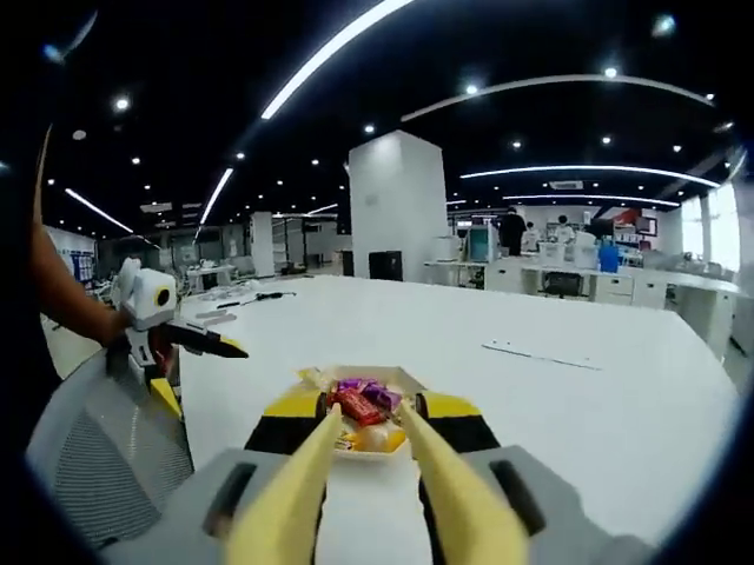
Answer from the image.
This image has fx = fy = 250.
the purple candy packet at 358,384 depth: 36.8 centimetres
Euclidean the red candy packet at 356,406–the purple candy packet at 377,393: 4.4 centimetres
